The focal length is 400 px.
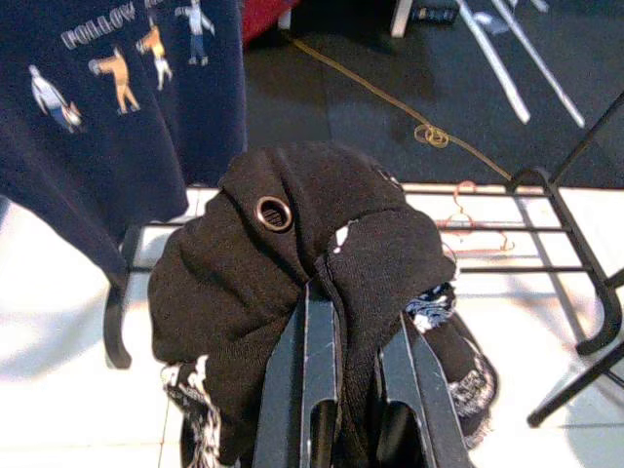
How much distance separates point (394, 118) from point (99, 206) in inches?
36.94

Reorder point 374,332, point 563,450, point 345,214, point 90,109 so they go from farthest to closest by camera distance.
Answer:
point 563,450
point 90,109
point 345,214
point 374,332

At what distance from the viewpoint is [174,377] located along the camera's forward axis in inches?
4.56

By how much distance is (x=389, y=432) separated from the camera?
7.1 centimetres

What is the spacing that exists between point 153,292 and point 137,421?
64.3 cm

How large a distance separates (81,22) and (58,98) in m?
0.07

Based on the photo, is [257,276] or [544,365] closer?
[257,276]

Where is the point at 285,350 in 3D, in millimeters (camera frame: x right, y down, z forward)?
(-6, 23, 76)

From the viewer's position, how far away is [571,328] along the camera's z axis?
0.87m

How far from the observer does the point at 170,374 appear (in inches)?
4.64

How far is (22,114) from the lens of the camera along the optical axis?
33.6 centimetres

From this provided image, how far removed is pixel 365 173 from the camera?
0.401 ft

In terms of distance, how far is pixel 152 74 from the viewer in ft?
1.31

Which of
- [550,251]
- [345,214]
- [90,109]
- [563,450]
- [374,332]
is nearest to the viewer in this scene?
[374,332]

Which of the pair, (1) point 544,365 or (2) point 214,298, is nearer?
(2) point 214,298

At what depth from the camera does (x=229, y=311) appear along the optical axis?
11.6 cm

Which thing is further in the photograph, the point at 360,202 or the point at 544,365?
the point at 544,365

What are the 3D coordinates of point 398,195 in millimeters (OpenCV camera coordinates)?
(24, -11, 119)

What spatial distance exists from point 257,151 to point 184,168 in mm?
441

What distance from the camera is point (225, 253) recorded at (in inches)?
4.65

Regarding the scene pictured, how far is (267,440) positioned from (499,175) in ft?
3.95

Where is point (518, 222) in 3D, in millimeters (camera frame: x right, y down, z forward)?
(529, -25, 1039)

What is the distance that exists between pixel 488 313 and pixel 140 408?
2.333 ft
